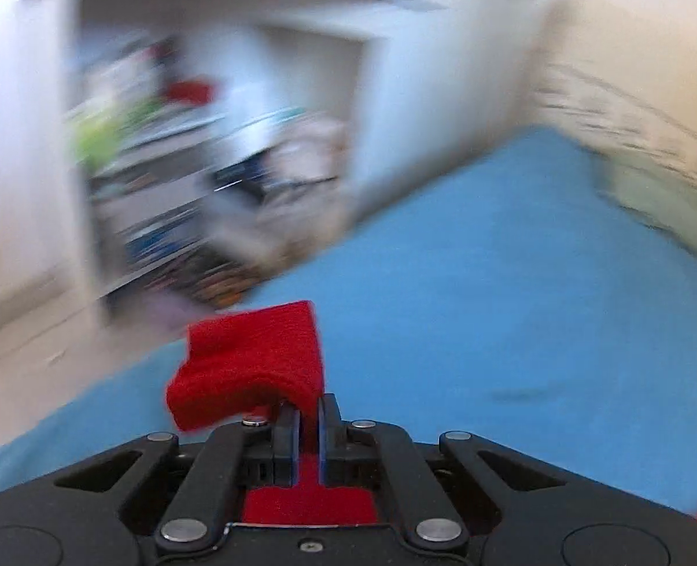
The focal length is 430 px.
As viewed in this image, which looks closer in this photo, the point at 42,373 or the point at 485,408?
the point at 485,408

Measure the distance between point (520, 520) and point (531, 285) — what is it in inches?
19.59

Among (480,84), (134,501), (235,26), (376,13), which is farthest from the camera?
(480,84)

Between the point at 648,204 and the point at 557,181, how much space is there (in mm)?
293

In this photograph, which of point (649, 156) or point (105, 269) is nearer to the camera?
point (105, 269)

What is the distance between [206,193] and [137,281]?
25.8cm

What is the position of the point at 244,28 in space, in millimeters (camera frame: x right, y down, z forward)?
(-205, -541, 768)

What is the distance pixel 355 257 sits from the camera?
1.476 ft

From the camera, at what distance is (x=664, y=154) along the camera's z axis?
1.083 metres

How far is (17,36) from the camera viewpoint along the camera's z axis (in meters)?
0.503

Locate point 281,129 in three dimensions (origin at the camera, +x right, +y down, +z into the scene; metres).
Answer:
(-0.136, -0.322, 0.849)

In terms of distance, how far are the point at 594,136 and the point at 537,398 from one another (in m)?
1.224

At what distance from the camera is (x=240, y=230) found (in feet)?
3.001

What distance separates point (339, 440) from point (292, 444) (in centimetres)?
1.2

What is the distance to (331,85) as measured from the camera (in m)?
0.827

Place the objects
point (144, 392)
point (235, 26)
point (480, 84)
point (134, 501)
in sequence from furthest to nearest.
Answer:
point (480, 84)
point (235, 26)
point (144, 392)
point (134, 501)

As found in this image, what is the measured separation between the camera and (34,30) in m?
0.494

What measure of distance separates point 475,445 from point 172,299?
0.809 meters

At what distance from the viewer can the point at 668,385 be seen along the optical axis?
432 mm

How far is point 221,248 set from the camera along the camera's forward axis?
0.954 metres

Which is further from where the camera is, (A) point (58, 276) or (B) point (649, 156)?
(B) point (649, 156)

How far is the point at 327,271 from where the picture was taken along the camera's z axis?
1.388 feet

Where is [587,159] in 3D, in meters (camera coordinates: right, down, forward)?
(0.730, -0.382, 1.116)
